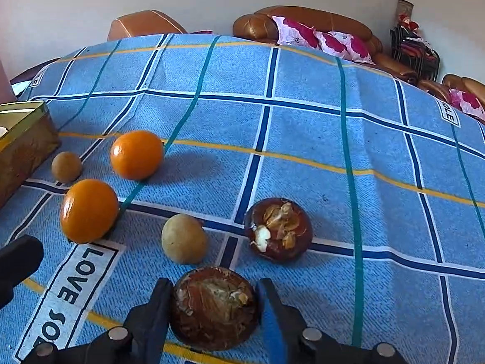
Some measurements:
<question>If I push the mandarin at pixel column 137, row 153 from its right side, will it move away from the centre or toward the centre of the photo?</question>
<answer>away from the centre</answer>
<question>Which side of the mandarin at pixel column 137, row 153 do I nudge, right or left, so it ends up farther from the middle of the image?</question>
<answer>right</answer>
